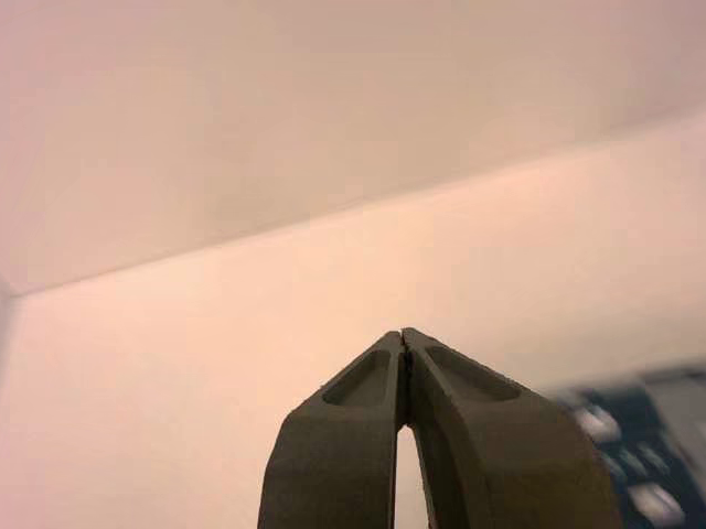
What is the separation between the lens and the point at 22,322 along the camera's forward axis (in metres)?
0.55

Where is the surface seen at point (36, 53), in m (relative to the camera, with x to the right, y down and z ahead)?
(-0.271, -0.182, 0.418)

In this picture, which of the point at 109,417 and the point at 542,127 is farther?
the point at 542,127

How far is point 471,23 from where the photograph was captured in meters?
0.46

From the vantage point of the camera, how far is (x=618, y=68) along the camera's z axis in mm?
524

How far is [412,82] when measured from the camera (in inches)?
19.45

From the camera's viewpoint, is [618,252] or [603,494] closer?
[603,494]

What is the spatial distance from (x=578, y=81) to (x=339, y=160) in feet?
0.93

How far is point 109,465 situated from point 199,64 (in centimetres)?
37.1

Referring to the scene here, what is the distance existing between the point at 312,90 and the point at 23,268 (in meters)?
0.40

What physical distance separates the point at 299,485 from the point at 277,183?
1.653 ft

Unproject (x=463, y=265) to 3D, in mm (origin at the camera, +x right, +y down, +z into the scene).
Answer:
(117, 1, 501)

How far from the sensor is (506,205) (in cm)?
54.4

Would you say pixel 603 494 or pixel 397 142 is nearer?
pixel 603 494

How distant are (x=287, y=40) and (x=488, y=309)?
1.038 ft

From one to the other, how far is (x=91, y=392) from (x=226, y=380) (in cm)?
13.9

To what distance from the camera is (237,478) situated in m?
0.40

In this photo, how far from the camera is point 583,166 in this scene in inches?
22.17

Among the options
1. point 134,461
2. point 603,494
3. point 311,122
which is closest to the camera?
point 603,494

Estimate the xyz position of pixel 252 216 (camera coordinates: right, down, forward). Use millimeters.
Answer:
(-120, -58, 579)

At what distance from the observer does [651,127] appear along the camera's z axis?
1.913 feet

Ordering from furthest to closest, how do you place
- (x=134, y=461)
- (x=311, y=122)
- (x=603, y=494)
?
(x=311, y=122)
(x=134, y=461)
(x=603, y=494)

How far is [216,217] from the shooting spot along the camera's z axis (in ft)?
1.86
